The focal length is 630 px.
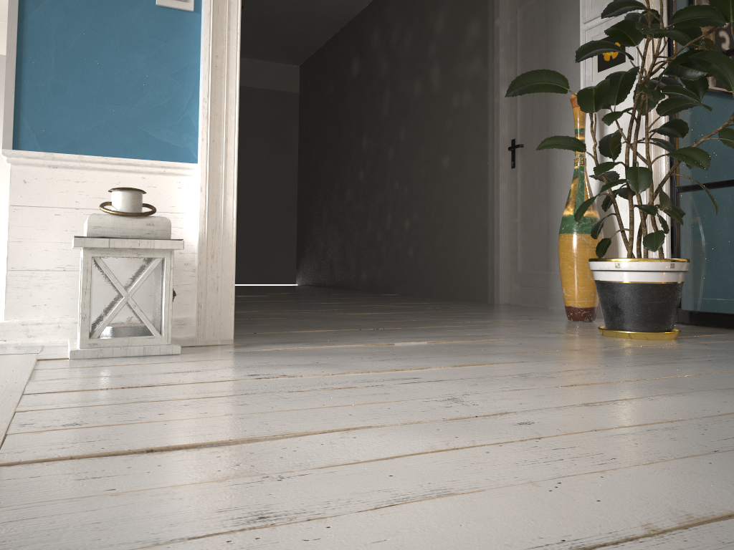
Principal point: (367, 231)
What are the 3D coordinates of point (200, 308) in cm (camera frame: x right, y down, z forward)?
(-55, 25, 210)

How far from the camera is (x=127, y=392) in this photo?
1.26 m

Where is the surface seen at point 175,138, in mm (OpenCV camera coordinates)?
(-649, -315, 2146)

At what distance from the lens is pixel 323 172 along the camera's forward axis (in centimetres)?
770

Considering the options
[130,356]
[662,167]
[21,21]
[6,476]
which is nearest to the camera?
[6,476]

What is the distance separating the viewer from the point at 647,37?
2510mm

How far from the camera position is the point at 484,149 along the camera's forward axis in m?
4.64

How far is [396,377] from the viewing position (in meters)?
1.47

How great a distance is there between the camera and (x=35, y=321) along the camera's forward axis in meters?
1.94

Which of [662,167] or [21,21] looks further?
[662,167]

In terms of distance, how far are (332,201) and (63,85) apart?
17.7ft

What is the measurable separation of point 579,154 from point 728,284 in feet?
2.89

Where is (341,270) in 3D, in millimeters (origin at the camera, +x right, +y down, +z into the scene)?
(-284, 432, 7079)

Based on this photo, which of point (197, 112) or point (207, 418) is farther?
point (197, 112)

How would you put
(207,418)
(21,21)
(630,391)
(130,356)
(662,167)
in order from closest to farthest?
(207,418), (630,391), (130,356), (21,21), (662,167)

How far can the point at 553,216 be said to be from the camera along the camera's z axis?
4132mm

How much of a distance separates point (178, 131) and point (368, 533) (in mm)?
1791

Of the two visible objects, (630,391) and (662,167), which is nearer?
(630,391)

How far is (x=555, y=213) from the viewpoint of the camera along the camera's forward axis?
162 inches

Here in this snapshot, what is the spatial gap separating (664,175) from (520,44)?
6.07 ft

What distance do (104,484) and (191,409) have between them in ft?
1.25

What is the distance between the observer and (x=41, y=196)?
1966mm

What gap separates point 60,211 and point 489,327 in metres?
1.70
